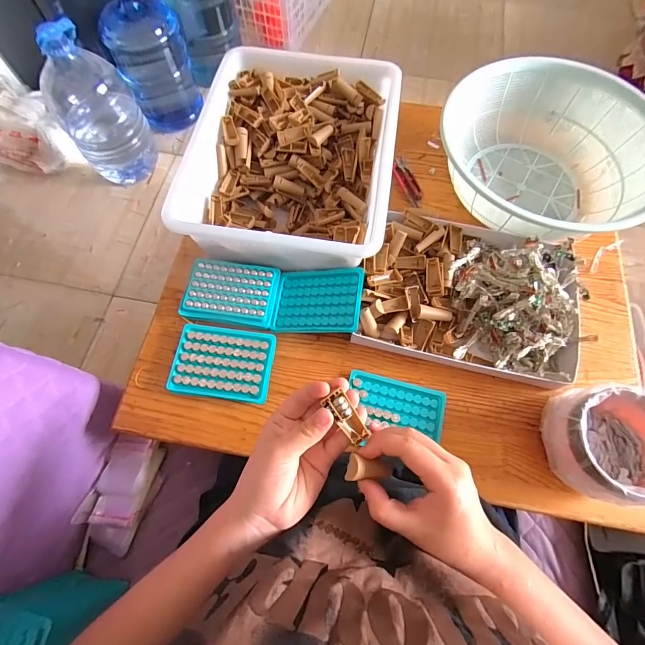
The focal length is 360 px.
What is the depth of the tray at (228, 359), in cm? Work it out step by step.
Opposite edges: (174, 356), (271, 369)
True size ≈ 13.4 cm
Apparent size = sqrt((271 - 174)^2 + (369 - 356)^2) = 98 px
Distance = focal length * true size / apparent size = 360 * 13.4 / 98 = 49.2 cm
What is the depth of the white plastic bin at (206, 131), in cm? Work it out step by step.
Opposite edges: (169, 187), (391, 187)
True size ≈ 34.9 cm
Apparent size = 391 - 169 = 222 px
Distance = focal length * true size / apparent size = 360 * 34.9 / 222 = 56.6 cm
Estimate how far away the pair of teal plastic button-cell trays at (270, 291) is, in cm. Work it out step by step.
Opposite edges: (184, 293), (361, 303)
True size ≈ 25.3 cm
Apparent size = sqrt((361 - 184)^2 + (303 - 293)^2) = 177 px
Distance = focal length * true size / apparent size = 360 * 25.3 / 177 = 51.5 cm
